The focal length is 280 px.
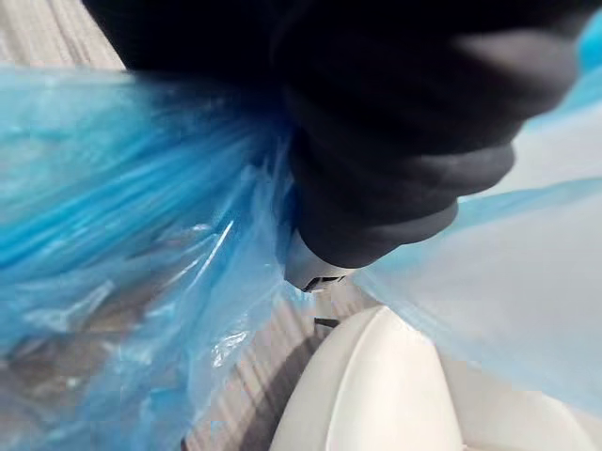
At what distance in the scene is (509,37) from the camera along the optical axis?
0.05m

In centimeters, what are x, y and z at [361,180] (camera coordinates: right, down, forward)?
(1.8, -1.8, 9.2)

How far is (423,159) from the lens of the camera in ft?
0.26

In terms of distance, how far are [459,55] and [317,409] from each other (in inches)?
26.31

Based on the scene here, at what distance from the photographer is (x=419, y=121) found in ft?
0.23

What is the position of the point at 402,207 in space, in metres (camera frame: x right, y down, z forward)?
(0.032, -0.009, 0.095)

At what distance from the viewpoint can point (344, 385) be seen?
59.6cm

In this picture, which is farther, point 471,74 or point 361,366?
point 361,366

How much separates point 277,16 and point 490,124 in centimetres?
5.9

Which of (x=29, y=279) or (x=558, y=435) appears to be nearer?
(x=29, y=279)

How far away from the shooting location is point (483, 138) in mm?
74

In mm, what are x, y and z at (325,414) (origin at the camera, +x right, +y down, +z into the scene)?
(36, 358, 563)

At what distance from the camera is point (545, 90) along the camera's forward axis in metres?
0.06

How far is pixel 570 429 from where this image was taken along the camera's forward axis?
0.74m

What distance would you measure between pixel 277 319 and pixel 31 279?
2.557ft

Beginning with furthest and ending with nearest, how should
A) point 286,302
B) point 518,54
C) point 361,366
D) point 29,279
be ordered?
point 286,302, point 361,366, point 29,279, point 518,54

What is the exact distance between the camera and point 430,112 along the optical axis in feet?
0.22

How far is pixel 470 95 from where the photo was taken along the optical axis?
62 mm

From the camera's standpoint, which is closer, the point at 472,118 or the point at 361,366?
the point at 472,118

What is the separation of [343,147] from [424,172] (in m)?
0.03

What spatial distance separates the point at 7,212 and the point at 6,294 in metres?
0.04

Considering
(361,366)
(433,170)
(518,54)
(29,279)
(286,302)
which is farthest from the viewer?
(286,302)

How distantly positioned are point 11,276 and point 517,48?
0.657 ft
